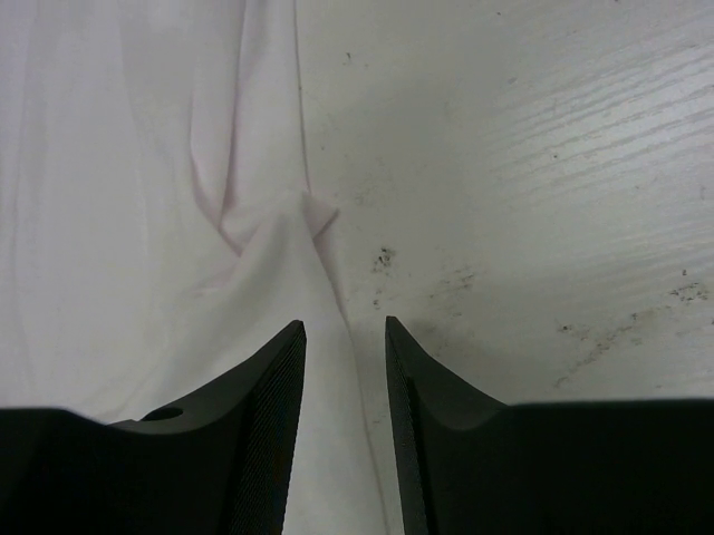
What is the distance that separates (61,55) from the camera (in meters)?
0.259

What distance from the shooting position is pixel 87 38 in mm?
246

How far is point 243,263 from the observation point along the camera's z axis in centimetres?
20.4

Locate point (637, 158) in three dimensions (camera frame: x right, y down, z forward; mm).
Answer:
(82, -33, 128)

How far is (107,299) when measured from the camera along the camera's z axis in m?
0.258

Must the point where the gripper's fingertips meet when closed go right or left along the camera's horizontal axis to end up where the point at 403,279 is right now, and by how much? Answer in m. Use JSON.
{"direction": "right", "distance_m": 0.022}

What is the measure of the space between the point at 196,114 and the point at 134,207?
0.220 feet

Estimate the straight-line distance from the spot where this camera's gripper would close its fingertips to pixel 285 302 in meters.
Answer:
0.054

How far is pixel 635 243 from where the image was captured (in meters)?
0.131

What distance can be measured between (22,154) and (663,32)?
0.352 metres

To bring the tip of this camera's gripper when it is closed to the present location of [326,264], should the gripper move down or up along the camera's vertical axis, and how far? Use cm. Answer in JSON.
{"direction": "up", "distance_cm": 2.2}

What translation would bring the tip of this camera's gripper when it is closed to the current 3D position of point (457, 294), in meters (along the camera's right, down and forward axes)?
(0.041, -0.011, 0.009)

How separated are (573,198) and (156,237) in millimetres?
199

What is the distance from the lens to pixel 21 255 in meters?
0.301

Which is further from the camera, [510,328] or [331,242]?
[331,242]

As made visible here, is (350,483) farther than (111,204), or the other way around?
(111,204)

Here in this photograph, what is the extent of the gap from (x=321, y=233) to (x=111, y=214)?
144 millimetres

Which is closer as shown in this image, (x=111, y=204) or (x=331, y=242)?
(x=331, y=242)

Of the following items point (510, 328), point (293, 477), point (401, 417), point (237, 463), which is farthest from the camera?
point (293, 477)

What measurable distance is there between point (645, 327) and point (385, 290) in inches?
3.41

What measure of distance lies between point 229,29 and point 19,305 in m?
0.254

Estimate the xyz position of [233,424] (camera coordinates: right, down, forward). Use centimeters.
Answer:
(-2.1, 2.6, 7.3)

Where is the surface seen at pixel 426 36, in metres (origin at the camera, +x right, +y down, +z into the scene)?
(0.024, -0.084, 0.155)

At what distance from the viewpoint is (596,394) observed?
0.458ft

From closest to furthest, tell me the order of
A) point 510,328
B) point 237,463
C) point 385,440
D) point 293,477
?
1. point 237,463
2. point 510,328
3. point 385,440
4. point 293,477

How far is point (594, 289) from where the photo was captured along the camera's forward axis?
5.40 inches

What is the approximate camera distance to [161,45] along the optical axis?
0.218m
